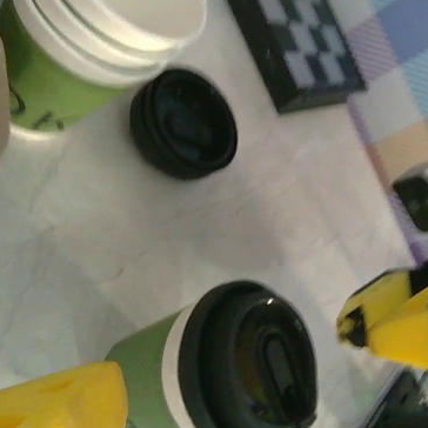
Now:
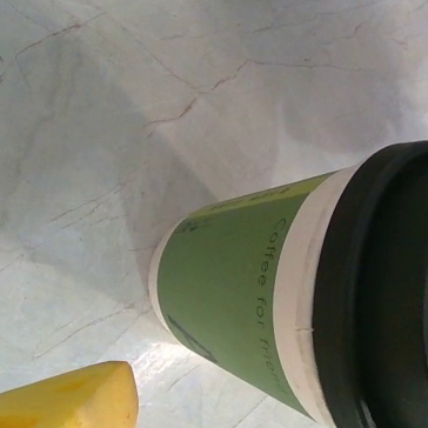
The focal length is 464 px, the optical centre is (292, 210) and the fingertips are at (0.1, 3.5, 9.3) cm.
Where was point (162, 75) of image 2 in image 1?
[104, 253]
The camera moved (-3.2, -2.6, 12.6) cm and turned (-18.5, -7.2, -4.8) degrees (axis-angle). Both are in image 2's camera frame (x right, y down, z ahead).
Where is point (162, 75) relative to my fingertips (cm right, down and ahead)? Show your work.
Match in image 1: (104, 253)
Lens distortion: small, but the shift is too small to rely on once the turn is undone
Estimated depth: about 20.0 cm
Right of the camera = (x - centre x) * depth / focal length = (162 - 292) * 20.0 / 464 = -5.6 cm
Down from the camera = (y - centre y) * depth / focal length = (75 - 210) * 20.0 / 464 = -5.8 cm
Offset = (right, down, depth) - fingertips = (-5.6, -5.8, 20.0) - (0.1, 3.5, 9.3) = (-5.7, -9.3, 10.7) cm
Between the fingers? no
